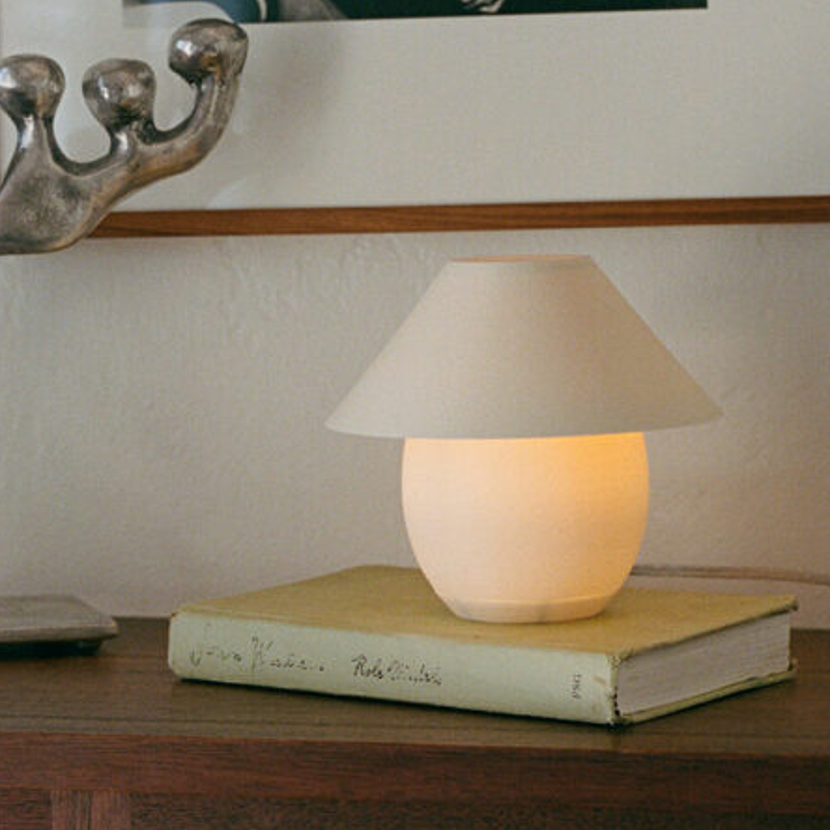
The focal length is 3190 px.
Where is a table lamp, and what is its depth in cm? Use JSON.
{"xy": [524, 432], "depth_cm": 166.9}
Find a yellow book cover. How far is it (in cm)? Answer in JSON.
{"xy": [486, 658], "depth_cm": 163.2}
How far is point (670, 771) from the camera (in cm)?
155.3
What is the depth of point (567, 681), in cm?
160.6
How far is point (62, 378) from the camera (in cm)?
199.8
